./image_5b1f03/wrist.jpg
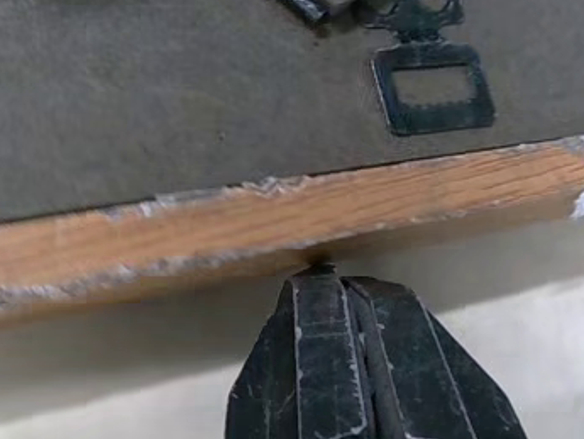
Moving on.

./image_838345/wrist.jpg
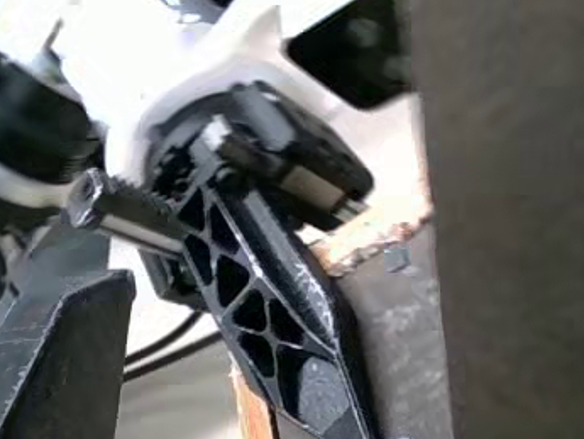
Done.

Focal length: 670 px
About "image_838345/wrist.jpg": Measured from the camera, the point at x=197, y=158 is 154 millimetres away.
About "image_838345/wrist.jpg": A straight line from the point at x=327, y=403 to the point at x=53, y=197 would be 199 millimetres long.
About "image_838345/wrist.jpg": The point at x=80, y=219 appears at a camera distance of 148 millimetres.
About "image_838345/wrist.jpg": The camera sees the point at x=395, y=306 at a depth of 126 millimetres.
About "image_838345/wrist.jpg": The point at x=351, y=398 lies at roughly 119 millimetres from the camera.
